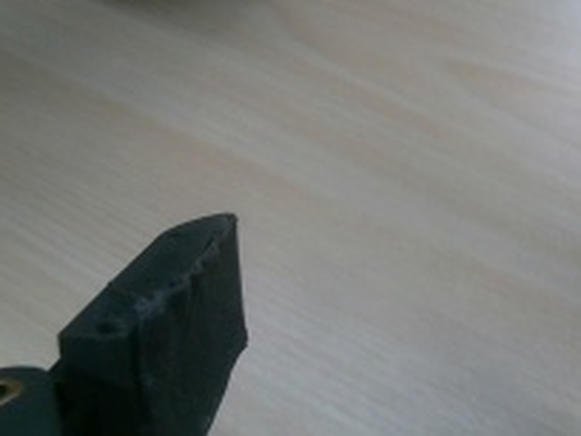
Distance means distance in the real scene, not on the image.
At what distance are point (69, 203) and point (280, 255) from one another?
0.062 m

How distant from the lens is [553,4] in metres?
0.205

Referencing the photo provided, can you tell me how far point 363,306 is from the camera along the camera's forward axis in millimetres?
149

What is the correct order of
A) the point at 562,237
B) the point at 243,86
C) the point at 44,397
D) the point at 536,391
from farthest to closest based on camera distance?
the point at 243,86 → the point at 562,237 → the point at 536,391 → the point at 44,397

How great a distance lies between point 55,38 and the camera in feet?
0.749

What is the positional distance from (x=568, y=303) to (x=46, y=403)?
0.116m

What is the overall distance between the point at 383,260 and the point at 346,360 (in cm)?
2.8

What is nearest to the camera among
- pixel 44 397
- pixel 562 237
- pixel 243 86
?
pixel 44 397

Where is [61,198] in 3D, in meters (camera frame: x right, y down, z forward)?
(-0.062, -0.006, 0.184)

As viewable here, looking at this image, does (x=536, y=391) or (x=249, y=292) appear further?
(x=249, y=292)

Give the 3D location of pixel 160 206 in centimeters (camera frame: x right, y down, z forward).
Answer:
(-3.4, -0.3, 17.6)

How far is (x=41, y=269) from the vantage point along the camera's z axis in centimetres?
17.0

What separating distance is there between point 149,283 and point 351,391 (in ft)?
0.236

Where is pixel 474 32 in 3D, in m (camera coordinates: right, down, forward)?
(0.062, -0.063, 0.202)

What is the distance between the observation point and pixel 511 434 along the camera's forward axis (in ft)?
0.411

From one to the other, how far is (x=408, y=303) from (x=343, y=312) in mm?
16

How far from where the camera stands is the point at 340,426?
133mm

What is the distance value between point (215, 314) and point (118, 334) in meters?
0.023

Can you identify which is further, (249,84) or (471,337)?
(249,84)

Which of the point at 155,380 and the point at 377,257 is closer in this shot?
the point at 155,380

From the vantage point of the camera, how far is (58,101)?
0.684 feet

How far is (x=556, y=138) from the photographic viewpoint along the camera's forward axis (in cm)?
17.0

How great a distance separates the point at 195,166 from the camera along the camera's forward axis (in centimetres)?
18.3
